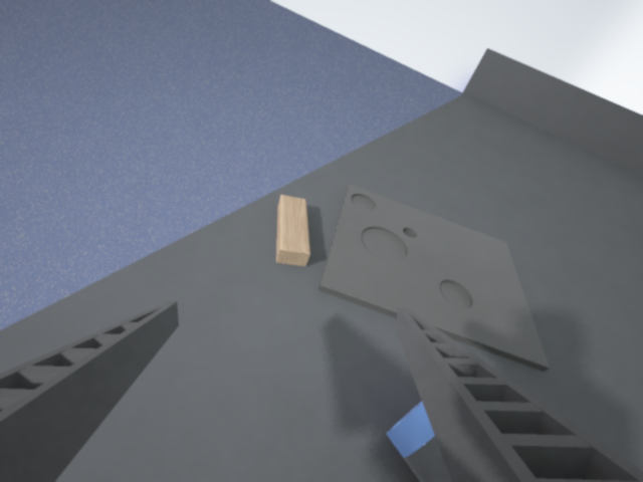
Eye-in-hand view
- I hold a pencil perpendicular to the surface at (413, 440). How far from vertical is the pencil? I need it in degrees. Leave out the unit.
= 75
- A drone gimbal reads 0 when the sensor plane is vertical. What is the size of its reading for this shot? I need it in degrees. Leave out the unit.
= 41
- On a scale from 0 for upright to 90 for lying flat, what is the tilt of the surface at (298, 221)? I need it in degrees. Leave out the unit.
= 90
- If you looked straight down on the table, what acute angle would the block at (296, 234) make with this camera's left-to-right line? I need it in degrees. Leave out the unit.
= 85
